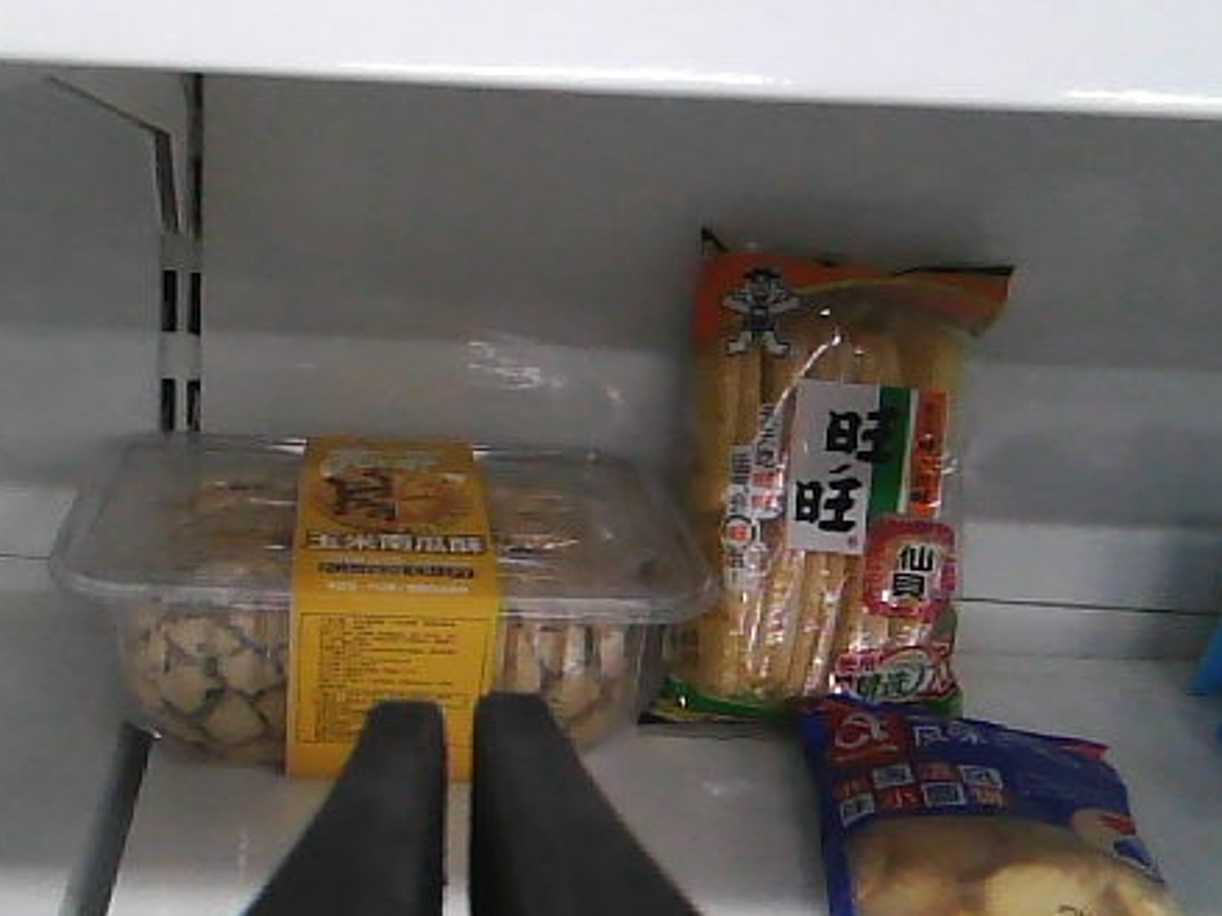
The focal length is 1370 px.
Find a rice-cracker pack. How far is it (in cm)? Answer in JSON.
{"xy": [833, 488], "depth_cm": 55.9}
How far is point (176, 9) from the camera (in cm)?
21.1
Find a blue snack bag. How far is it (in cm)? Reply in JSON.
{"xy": [1022, 903], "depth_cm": 41.9}
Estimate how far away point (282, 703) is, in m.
0.506
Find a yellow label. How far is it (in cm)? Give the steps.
Pixel: (388, 588)
Edge pixels: (293, 605), (499, 613)
Size in the image = √((499 − 293)² + (613 − 605)²) = 206 px
True size ≈ 7.1 cm
Distance from the camera = focal length × true size / size in the image = 1370 × 7.1 / 206 = 47.2 cm
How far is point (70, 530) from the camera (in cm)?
51.1
